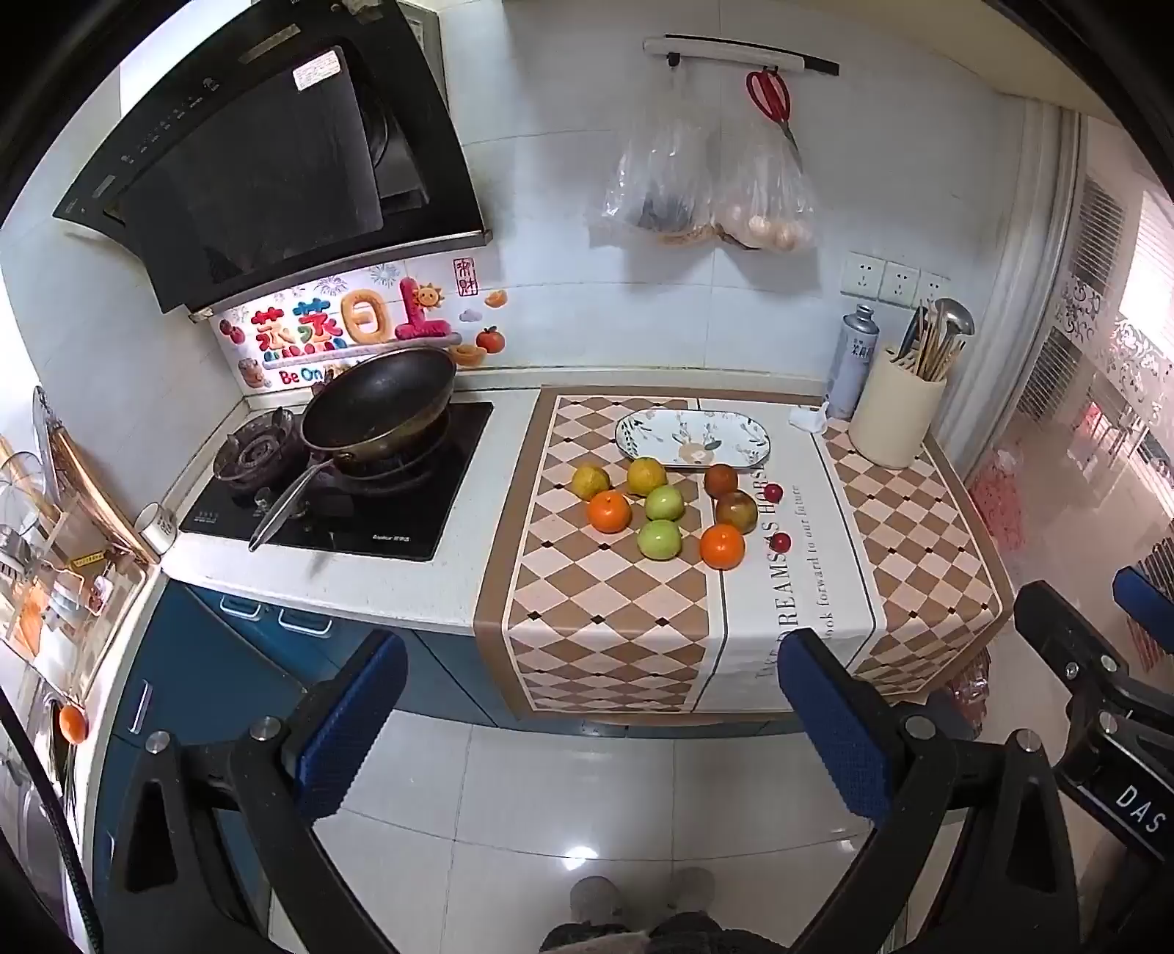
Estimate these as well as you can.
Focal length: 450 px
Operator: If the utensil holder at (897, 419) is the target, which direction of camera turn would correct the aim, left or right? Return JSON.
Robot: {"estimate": "right"}
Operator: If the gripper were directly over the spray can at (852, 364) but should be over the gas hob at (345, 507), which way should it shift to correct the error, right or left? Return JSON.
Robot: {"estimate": "left"}
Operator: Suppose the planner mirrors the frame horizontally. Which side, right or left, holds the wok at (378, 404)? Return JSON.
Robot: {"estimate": "right"}
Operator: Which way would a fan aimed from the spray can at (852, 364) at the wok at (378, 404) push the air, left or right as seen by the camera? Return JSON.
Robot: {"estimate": "left"}
